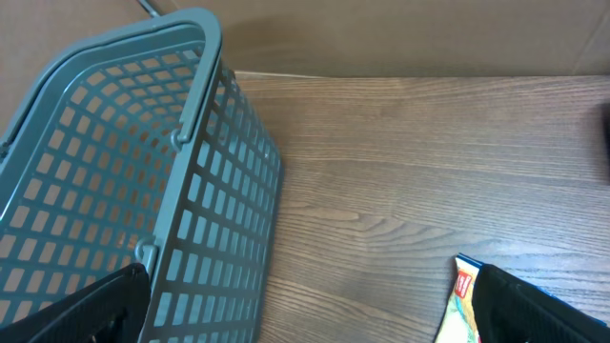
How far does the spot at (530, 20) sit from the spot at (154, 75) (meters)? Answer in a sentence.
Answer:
Measured point to point, the spot at (154, 75) and the spot at (530, 20) are 0.506 meters apart.
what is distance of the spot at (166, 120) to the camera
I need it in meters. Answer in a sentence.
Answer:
In camera coordinates, the spot at (166, 120) has a depth of 0.538 meters.
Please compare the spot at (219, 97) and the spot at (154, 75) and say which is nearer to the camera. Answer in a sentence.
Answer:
In the comparison between the spot at (219, 97) and the spot at (154, 75), the closer to the camera is the spot at (219, 97).
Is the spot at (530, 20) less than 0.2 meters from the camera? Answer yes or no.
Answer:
No.
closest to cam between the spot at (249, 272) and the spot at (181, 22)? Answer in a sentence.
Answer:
In the comparison between the spot at (249, 272) and the spot at (181, 22), the closer to the camera is the spot at (181, 22).
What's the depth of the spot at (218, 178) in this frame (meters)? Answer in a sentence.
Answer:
The spot at (218, 178) lies at roughly 0.335 meters from the camera.
